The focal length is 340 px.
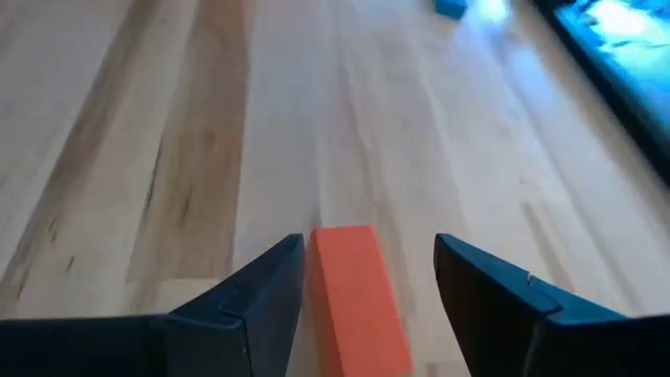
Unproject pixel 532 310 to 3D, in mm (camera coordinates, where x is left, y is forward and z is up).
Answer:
(-34, 60, -21)

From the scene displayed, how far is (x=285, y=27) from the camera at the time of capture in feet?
0.891

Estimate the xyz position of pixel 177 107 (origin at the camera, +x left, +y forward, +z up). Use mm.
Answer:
(98, 203, 50)

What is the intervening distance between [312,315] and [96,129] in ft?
0.497

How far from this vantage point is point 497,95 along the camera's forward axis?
287 millimetres

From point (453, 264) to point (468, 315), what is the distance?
13mm

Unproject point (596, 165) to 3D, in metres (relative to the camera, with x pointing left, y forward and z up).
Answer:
(-0.200, 0.265, 0.019)

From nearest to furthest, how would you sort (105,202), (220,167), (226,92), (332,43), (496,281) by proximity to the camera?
(496,281), (105,202), (220,167), (226,92), (332,43)

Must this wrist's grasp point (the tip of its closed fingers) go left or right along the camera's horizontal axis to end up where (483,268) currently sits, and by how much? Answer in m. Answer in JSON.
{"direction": "right", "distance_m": 0.022}

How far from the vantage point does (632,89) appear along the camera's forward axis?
0.310m

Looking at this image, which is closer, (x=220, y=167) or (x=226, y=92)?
(x=220, y=167)

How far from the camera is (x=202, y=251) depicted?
0.522 ft

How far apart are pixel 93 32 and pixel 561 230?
0.332m

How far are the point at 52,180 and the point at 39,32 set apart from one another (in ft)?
0.381

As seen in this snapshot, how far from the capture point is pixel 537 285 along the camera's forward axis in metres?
0.070

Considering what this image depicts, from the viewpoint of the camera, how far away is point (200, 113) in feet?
0.669

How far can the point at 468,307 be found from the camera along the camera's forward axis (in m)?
0.083

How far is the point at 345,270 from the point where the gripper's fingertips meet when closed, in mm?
30

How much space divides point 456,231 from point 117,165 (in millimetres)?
188

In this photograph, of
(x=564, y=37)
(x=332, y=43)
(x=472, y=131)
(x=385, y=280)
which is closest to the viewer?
(x=385, y=280)

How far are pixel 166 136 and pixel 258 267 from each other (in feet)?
0.469

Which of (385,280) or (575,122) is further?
(575,122)

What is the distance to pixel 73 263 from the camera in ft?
0.472

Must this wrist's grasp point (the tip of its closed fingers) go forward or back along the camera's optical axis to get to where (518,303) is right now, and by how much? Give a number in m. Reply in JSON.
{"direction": "back", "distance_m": 0.046}

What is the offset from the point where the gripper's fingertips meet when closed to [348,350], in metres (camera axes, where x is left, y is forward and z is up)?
(0.008, 0.006, -0.036)

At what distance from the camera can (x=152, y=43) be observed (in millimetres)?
228

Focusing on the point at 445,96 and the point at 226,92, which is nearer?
the point at 226,92
